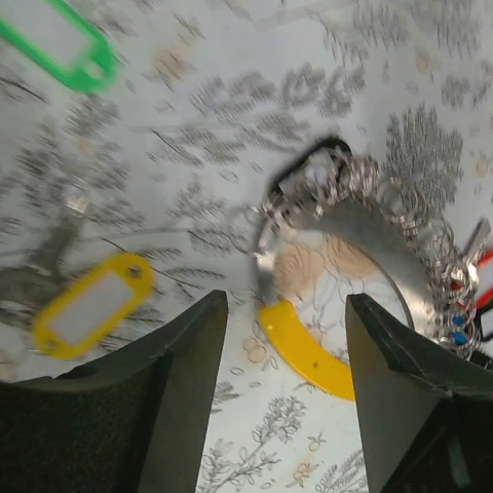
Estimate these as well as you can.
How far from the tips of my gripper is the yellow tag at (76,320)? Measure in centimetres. About 8.0 centimetres.
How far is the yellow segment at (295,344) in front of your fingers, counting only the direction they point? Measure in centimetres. About 0.6 centimetres.
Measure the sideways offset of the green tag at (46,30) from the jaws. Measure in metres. 0.080 metres to the left.
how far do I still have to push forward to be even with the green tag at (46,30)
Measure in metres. About 0.063 metres.
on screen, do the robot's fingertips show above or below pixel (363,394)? Above.
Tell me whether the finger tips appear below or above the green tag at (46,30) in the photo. Below.
